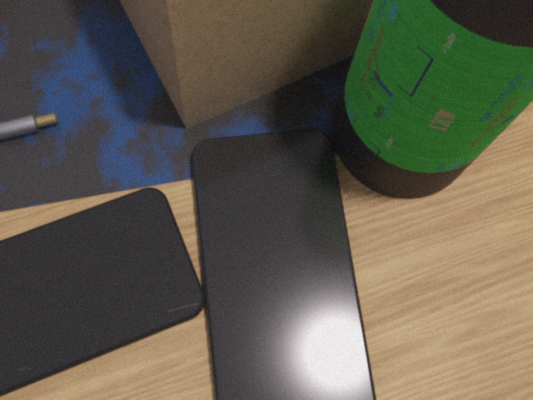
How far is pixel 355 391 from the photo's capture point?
0.994 ft

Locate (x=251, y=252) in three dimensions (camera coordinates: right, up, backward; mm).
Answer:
(-8, -25, -320)

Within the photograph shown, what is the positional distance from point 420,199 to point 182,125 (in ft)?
0.432

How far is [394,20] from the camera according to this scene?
0.748 ft

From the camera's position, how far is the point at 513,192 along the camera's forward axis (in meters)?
0.347

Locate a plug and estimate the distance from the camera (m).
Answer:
[25,125], 0.334 m

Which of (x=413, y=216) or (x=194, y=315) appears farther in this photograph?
(x=413, y=216)

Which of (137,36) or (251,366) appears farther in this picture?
(137,36)

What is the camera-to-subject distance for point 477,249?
33.6 centimetres

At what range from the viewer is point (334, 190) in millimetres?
333

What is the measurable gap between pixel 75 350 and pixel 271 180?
12.4 centimetres

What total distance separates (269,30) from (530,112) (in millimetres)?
162

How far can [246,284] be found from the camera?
0.315 metres

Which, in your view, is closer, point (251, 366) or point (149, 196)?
point (251, 366)

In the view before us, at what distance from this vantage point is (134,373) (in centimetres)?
30.8

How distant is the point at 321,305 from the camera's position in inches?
12.37

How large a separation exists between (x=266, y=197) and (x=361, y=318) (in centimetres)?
7.6

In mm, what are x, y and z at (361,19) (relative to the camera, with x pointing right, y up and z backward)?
(48, 91, -331)
